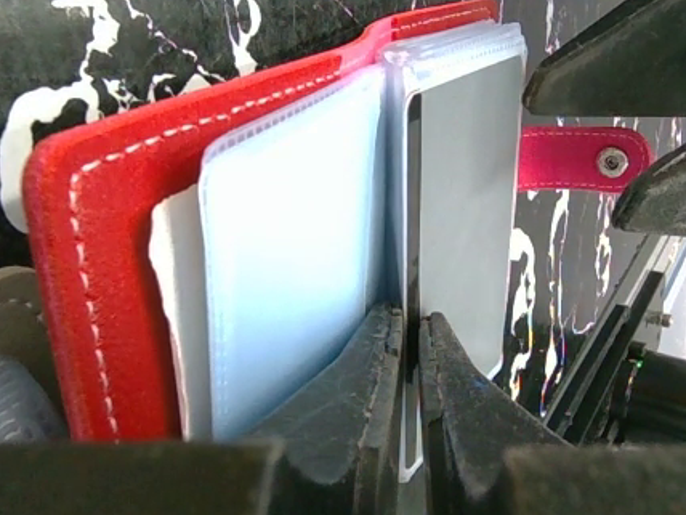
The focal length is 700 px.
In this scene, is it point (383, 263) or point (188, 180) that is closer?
point (188, 180)

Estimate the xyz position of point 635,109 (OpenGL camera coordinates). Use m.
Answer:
(0.082, 0.041, -0.186)

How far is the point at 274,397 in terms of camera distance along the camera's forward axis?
0.351 feet

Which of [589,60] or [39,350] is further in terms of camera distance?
[589,60]

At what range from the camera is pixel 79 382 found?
0.258 ft

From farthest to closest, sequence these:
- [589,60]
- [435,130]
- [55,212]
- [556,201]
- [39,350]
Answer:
[556,201], [589,60], [435,130], [39,350], [55,212]

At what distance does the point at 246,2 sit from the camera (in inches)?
4.81

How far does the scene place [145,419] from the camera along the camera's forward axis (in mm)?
86

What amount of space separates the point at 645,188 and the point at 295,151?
0.260ft

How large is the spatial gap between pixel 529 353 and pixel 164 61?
21.3 centimetres

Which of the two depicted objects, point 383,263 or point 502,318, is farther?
point 502,318

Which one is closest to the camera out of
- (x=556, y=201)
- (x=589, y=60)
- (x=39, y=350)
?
(x=39, y=350)

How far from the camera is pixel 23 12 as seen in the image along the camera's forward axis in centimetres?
9.3

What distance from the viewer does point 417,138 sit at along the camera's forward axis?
0.124 m

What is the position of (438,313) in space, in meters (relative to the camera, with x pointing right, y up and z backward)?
(0.019, -0.011, -0.138)

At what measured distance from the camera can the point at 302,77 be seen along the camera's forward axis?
0.338ft

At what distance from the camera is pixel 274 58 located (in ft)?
0.427

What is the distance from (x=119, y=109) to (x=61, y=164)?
3.8 centimetres

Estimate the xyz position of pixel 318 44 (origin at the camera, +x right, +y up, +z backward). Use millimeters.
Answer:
(-5, 43, -139)

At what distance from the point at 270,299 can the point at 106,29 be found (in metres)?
0.045

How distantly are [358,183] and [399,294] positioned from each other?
28 mm

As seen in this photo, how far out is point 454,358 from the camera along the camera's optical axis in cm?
11.0
